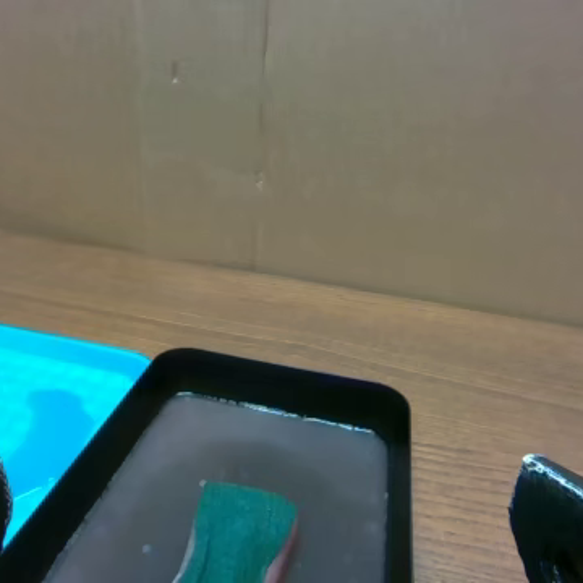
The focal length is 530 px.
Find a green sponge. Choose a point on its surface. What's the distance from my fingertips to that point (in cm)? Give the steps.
Where the fingertips would meet: pixel (256, 482), depth: about 9.5 cm
Green sponge: pixel (242, 535), depth: about 28.9 cm
Ahead = object depth - fingertip depth = 28.9 - 9.5 = 19.4 cm
Right of the fingertips: about -0.8 cm
Down from the fingertips: about 10.1 cm
Distance = sqrt(ahead^2 + right^2 + down^2) = sqrt(19.4^2 + (-0.8)^2 + 10.1^2) = 21.9 cm
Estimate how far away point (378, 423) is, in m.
0.381
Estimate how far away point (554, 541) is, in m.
0.082
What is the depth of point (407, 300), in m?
0.612
